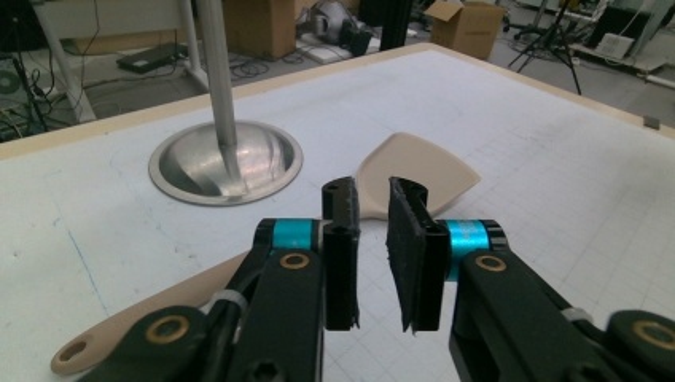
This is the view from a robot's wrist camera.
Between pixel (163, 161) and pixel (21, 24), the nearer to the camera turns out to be pixel (163, 161).
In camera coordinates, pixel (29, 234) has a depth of 25.9 centimetres.
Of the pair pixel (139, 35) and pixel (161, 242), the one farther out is pixel (139, 35).
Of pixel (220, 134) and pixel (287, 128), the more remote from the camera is pixel (287, 128).
